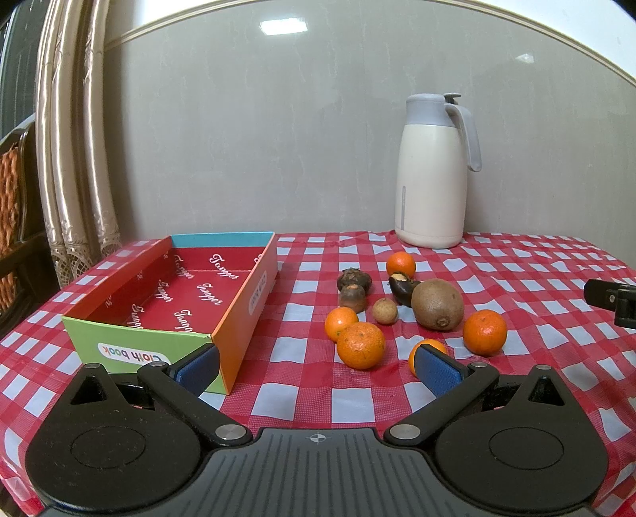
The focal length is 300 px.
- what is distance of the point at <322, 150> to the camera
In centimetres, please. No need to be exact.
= 56
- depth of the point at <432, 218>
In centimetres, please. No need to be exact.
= 46
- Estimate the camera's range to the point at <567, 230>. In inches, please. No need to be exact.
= 22
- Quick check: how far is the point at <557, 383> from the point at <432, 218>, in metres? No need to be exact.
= 0.43
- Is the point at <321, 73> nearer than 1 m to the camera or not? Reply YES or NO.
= YES.
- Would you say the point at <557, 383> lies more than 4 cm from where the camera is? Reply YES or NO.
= YES.
